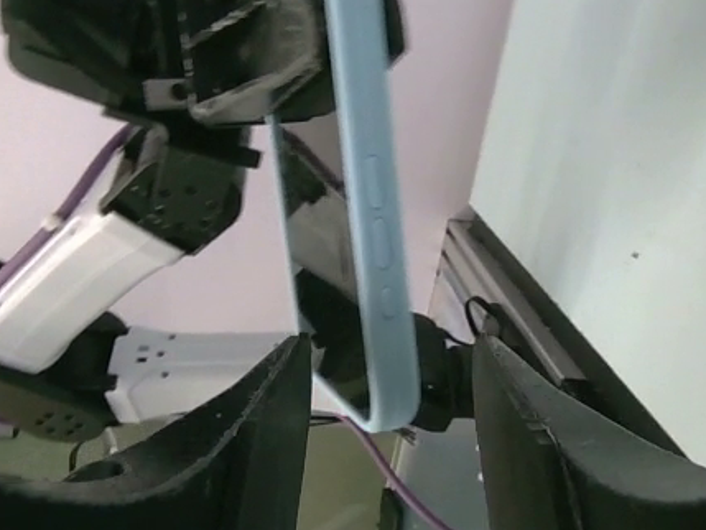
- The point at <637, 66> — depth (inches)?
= 16.6
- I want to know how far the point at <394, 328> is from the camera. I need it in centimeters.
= 16.1
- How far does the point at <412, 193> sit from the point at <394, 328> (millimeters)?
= 670
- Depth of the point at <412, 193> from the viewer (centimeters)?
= 81.9
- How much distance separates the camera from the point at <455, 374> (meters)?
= 0.527
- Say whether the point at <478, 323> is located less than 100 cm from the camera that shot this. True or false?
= True.
